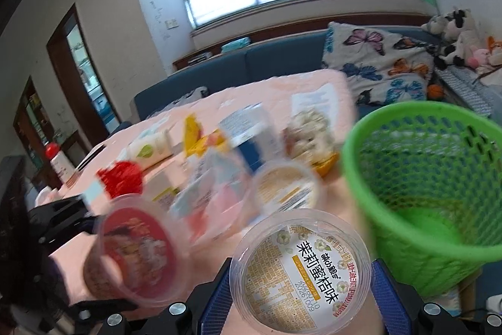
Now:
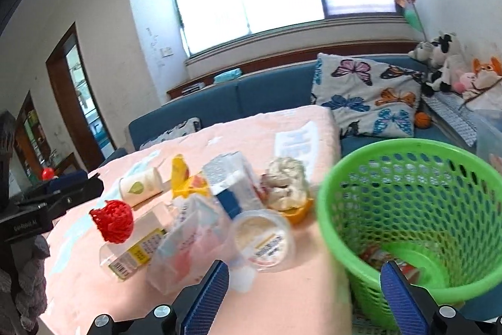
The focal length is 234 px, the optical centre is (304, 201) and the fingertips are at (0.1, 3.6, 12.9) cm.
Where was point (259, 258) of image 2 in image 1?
[283, 213]
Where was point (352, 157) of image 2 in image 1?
[375, 115]
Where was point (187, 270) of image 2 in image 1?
[203, 229]
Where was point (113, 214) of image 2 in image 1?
[122, 173]
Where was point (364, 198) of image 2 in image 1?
[384, 159]
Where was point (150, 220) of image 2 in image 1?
[161, 181]
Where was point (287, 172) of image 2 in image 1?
[312, 124]
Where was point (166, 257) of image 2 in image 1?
[180, 216]
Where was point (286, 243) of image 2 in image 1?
[314, 196]
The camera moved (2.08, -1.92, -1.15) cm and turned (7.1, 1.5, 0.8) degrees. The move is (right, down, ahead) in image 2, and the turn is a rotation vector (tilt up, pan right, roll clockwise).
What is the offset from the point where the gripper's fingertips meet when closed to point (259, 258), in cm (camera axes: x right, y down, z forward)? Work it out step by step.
In image 1: (283, 213)
Lens distortion: too large to triangulate
Depth by eye ≈ 23.1 cm
Right of the camera ≈ -4.7 cm
Down from the camera ≈ 5.8 cm
Offset = (right, down, depth) - fingertips = (-4.7, 5.8, 23.1) - (0.1, 3.6, 12.9) = (-4.8, 2.2, 10.2) cm
Would closing now pinch that exact spot? no
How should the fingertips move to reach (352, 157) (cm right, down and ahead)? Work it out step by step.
In image 1: (375, 115)
Lens distortion: too large to triangulate
Depth by eye ≈ 33.0 cm
Right of the camera ≈ 6.9 cm
Down from the camera ≈ -6.4 cm
Offset = (right, down, depth) - fingertips = (6.9, -6.4, 33.0) - (0.1, 3.6, 12.9) = (6.8, -10.0, 20.1) cm
Would closing now pinch that exact spot? no
